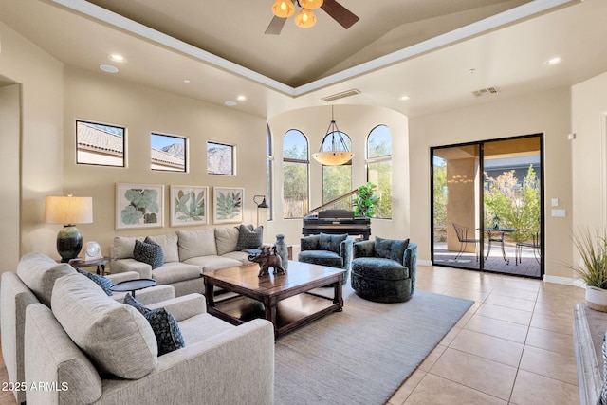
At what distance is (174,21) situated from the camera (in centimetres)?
377

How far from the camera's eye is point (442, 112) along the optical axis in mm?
6227

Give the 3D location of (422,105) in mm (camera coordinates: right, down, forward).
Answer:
(2343, -1904, 5848)

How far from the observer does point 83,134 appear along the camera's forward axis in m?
4.34

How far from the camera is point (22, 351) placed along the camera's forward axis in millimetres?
1905

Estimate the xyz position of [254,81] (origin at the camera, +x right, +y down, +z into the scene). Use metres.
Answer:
(-0.77, -1.92, 4.70)

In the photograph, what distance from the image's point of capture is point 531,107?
524 centimetres

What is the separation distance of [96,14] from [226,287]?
10.5 feet

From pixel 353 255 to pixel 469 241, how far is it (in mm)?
2853

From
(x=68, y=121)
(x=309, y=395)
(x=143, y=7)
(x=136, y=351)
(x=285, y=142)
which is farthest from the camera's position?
(x=285, y=142)

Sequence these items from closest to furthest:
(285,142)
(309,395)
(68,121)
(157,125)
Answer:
(309,395) → (68,121) → (157,125) → (285,142)

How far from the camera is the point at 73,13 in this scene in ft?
9.82

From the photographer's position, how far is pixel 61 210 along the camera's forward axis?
3557 millimetres

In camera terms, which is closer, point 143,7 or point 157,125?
point 143,7

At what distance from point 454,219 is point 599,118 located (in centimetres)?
276

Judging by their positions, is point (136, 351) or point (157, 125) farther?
point (157, 125)

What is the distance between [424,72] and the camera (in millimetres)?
4340

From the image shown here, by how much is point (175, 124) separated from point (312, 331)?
422 centimetres

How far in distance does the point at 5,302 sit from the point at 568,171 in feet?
24.0

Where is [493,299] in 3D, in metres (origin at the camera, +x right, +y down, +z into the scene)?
(2.72, 1.38, 4.25)

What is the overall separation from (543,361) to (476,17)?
3.99 m

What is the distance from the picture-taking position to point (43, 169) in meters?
3.74

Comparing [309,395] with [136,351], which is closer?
[136,351]
